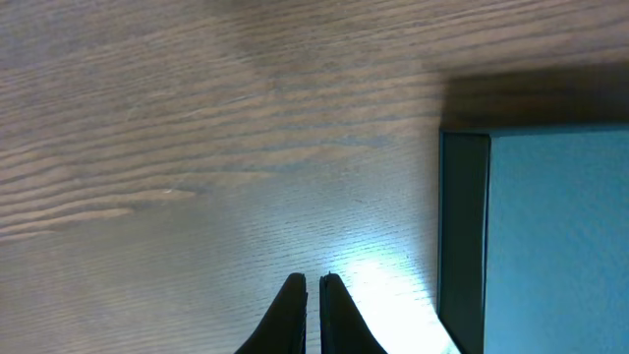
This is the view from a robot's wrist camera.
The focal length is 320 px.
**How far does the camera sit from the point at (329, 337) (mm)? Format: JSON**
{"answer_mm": 63}

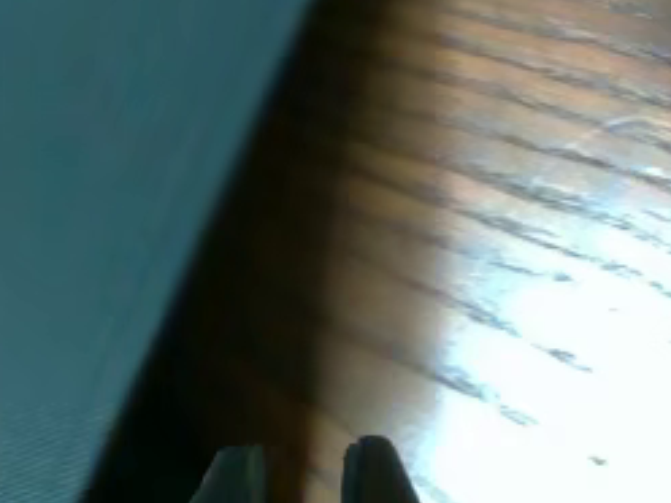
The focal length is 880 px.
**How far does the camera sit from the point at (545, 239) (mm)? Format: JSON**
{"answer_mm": 140}

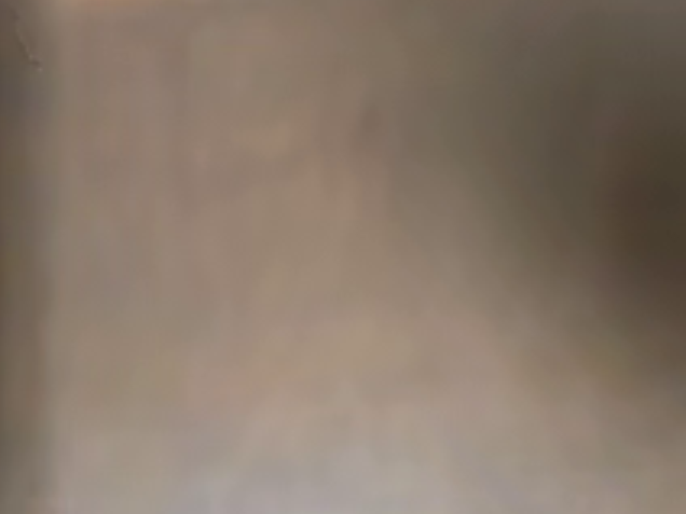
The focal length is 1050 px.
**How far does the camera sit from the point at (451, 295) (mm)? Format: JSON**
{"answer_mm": 272}

